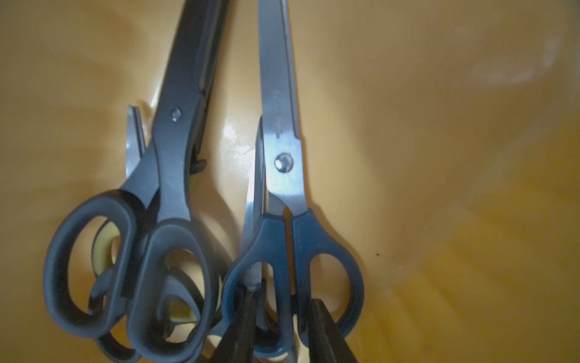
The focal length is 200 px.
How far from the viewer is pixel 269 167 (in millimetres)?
91

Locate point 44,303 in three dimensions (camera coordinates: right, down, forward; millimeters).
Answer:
(-110, 50, 93)

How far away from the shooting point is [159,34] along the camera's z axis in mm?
94

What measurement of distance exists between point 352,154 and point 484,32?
0.070 meters

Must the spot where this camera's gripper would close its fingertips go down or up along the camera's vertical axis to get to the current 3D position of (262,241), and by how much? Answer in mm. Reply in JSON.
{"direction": "up", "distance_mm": 29}

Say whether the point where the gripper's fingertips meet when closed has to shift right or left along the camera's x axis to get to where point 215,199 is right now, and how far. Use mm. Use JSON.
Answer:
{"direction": "left", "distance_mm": 35}

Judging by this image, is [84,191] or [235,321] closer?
[235,321]

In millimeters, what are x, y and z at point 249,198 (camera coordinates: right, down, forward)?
(-16, 5, 97)

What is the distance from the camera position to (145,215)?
0.295ft

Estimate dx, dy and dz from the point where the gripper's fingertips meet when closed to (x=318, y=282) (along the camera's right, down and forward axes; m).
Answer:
(0.018, -0.002, 0.015)

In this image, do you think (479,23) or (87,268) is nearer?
(479,23)

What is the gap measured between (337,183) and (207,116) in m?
0.072

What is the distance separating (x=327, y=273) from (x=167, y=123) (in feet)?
0.337

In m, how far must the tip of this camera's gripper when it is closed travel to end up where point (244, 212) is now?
0.044

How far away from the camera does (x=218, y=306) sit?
0.301ft

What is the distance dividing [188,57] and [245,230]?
0.075 metres

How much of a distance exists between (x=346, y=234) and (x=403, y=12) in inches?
3.80

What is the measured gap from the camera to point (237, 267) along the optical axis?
0.284 ft

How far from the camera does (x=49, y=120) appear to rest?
82 millimetres

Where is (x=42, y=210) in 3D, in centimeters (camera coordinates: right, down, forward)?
(-10.4, 0.9, 8.7)

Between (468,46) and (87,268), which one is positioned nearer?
(468,46)

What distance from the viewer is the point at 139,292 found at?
0.275ft

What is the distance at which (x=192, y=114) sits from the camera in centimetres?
8.7

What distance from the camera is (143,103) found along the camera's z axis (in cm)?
9.9

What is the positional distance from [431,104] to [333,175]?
52 mm
